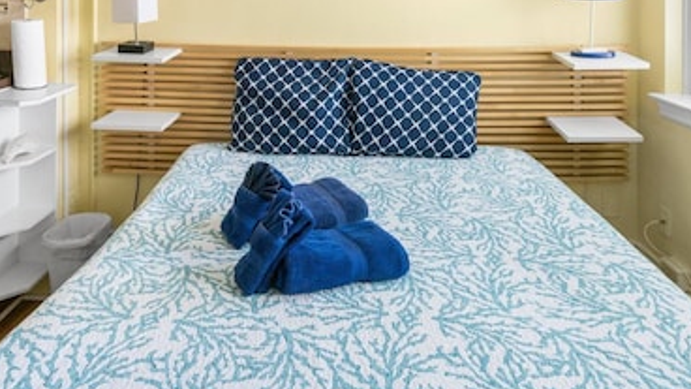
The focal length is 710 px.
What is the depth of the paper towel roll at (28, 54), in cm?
293.2
